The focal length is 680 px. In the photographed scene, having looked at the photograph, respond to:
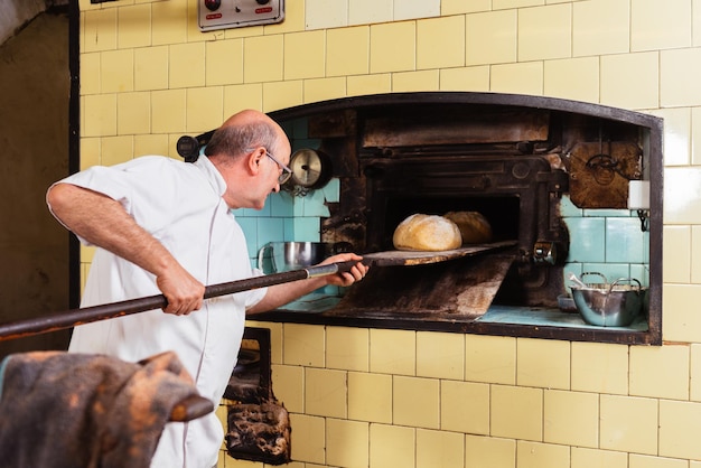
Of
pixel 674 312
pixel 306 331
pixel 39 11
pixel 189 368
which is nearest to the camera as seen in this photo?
pixel 189 368

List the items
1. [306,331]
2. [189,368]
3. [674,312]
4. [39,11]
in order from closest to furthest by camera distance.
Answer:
[189,368], [674,312], [306,331], [39,11]

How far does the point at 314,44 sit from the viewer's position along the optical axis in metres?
2.53

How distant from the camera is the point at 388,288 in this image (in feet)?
8.58

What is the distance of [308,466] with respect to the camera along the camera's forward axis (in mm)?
2516

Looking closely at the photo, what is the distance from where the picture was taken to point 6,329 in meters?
0.94

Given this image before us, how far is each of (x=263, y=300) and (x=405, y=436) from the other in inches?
27.9

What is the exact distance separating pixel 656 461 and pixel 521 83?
127cm

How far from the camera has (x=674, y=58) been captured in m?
2.09

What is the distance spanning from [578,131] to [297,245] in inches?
45.7

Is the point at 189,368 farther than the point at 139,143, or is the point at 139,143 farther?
the point at 139,143

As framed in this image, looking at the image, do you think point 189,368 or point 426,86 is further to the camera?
point 426,86

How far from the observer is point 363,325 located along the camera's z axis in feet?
7.88

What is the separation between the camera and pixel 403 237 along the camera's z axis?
8.48 ft

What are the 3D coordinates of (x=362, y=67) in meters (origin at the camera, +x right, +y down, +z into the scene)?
(0.04, -0.60, 2.46)

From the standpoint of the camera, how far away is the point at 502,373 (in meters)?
2.24

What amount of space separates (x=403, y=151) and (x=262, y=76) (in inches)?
24.7

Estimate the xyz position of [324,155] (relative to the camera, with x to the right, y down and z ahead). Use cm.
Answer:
(-11, -33, 284)

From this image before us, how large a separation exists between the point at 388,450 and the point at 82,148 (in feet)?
5.81

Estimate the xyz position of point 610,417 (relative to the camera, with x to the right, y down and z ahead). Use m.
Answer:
(0.82, 0.58, 2.14)

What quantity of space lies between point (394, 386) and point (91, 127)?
65.8 inches

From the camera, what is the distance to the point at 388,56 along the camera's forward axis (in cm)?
243
